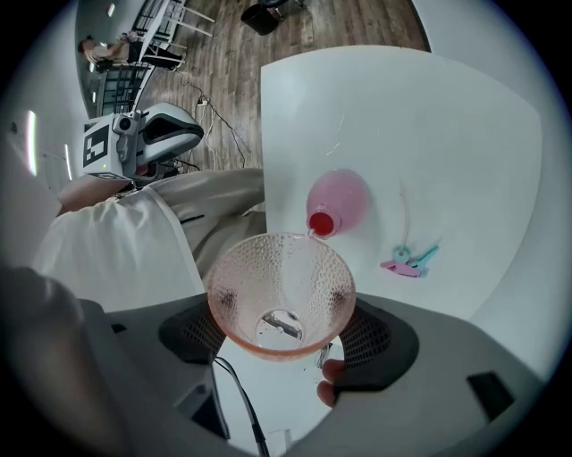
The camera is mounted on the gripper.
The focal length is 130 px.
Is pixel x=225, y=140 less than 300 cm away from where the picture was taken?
Yes
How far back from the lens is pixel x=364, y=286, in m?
About 0.282 m from the camera.
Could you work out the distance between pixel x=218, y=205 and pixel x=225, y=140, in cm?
approx 133.2 cm
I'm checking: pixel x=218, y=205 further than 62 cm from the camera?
No
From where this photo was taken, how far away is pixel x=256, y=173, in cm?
It's roughly 51.3 cm from the lens.
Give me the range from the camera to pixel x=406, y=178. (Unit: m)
I'd say 0.170 m.
